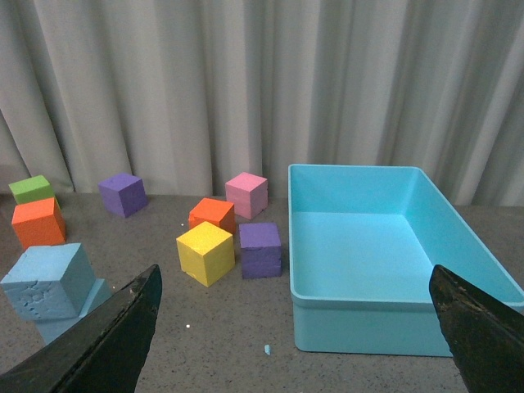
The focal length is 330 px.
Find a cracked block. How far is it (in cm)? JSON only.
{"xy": [47, 286], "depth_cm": 32.4}
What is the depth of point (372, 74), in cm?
61.0
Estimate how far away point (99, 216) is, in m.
0.64
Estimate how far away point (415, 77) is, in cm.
63.6
